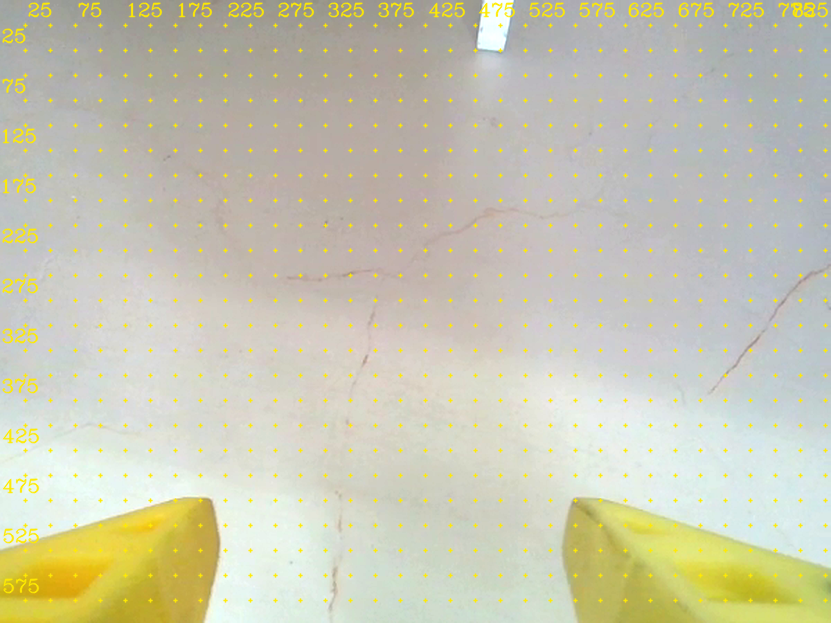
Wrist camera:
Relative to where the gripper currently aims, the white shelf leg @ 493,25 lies 4.1 cm to the right and 8.5 cm up.
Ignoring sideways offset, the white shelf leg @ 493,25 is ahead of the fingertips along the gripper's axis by 18.5 cm.
